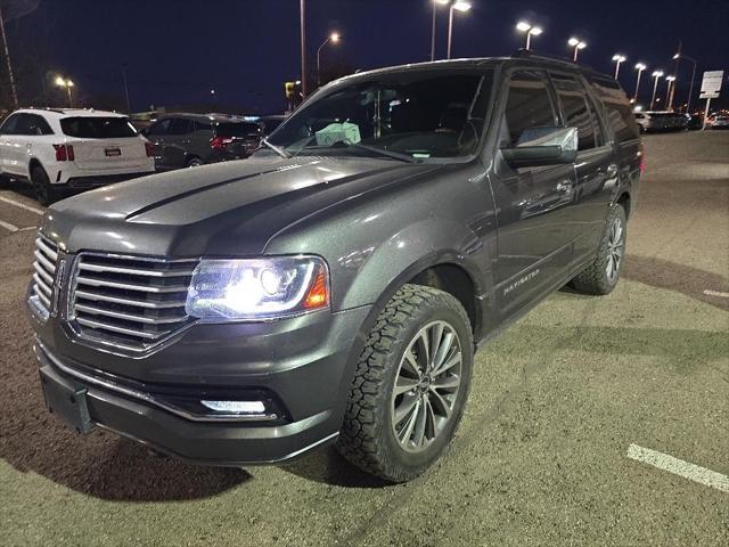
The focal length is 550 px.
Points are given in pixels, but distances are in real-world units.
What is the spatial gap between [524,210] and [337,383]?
5.20 feet

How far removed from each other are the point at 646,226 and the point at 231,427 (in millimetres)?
7608

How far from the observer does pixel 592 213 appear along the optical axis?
160 inches

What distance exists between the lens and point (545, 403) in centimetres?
308

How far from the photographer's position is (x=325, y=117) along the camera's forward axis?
145 inches

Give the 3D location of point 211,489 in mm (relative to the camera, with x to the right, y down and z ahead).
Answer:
(-678, 955, 2449)

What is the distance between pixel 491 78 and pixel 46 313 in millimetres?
2554

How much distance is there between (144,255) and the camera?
1.96m

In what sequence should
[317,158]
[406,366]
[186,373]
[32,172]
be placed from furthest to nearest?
[32,172]
[317,158]
[406,366]
[186,373]

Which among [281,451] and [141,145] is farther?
[141,145]

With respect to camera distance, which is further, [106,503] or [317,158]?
[317,158]

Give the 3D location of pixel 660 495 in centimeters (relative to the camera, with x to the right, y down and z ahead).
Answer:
(125, 93, 233)

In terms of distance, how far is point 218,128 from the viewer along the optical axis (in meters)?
12.4

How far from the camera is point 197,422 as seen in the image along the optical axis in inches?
75.2

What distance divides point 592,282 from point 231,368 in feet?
12.0

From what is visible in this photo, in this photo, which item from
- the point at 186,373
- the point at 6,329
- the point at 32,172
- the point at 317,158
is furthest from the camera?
the point at 32,172

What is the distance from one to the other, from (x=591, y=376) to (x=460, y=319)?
4.33ft

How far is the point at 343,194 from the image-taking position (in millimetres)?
2260

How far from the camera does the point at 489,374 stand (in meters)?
3.44

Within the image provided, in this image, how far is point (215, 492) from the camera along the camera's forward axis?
243 centimetres

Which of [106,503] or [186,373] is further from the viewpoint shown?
[106,503]

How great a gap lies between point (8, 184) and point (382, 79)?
38.3ft

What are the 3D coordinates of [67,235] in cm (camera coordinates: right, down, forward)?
(-120, -15, 224)
